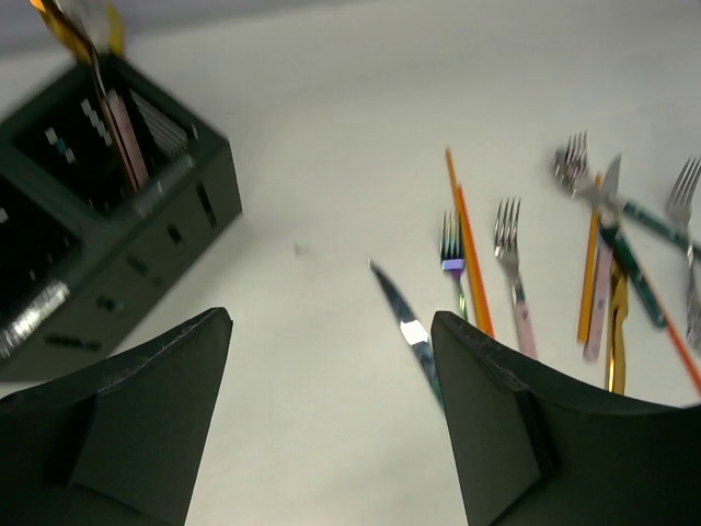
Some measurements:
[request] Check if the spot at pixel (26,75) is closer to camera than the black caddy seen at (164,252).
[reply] No.
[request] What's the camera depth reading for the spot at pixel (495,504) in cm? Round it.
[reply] 9cm.
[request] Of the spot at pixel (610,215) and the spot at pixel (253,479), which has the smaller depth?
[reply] The spot at pixel (253,479).
